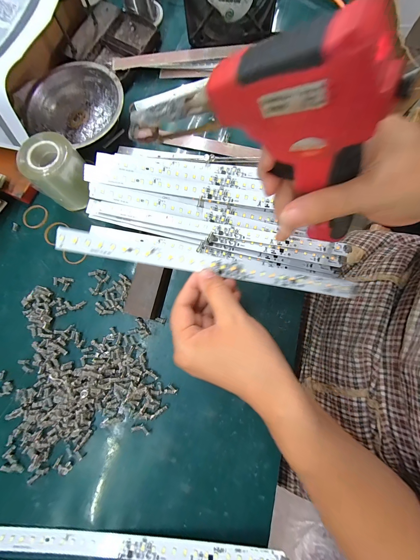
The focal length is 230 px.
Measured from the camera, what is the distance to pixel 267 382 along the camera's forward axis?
0.553 ft

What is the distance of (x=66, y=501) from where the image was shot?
23.6 centimetres

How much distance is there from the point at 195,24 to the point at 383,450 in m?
0.587

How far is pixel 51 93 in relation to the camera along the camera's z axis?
1.019ft

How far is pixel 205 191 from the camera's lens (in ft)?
0.874

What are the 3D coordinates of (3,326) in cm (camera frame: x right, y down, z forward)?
(-24.5, 5.5, 27.5)

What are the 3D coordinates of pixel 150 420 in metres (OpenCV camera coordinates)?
(-0.062, 0.148, 0.244)

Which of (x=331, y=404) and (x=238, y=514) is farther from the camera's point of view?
(x=331, y=404)

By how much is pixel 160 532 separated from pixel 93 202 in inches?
13.73

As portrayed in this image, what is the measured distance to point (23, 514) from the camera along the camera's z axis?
234mm

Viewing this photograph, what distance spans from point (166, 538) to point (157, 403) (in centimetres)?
12.2

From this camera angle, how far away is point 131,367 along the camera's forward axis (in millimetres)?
254

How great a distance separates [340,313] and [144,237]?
0.268m

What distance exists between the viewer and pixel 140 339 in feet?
0.871

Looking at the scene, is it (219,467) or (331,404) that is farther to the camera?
(331,404)

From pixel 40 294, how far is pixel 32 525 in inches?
9.17

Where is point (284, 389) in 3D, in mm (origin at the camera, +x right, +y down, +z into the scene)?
(54, 78, 167)

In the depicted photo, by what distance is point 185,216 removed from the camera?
0.270 m

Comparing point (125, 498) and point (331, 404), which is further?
point (331, 404)

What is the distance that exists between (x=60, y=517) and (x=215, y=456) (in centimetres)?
16.6

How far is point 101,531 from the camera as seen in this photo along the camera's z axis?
229mm
